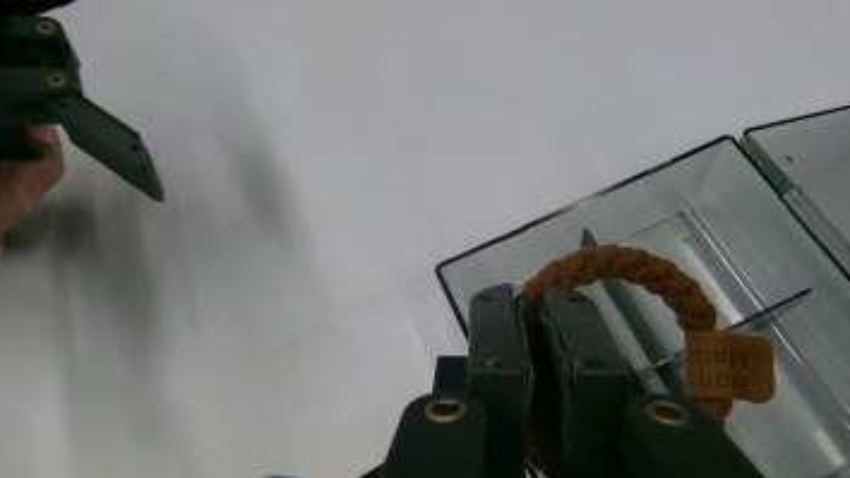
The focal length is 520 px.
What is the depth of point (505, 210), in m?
0.248
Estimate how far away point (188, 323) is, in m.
0.245
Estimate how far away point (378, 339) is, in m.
0.229
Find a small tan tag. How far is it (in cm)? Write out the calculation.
Pixel: (733, 366)
Endpoints: (687, 367), (771, 367)
Span in the image = 771 - 687 = 84 px
Physical span ≈ 1.3 cm
Depth = focal length · physical span / span in the image = 520 · 1.3 / 84 = 8.0 cm
